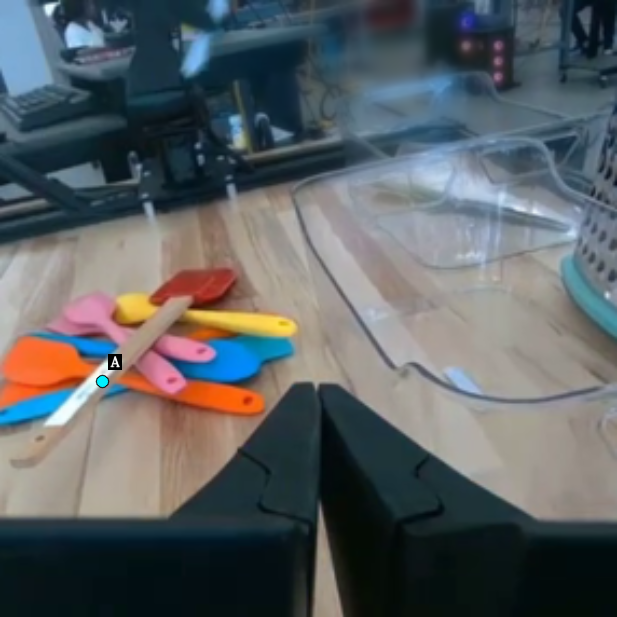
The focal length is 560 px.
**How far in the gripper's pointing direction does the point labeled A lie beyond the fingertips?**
About 7.7 inches.

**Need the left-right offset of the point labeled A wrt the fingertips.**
Left: 4.3 inches.

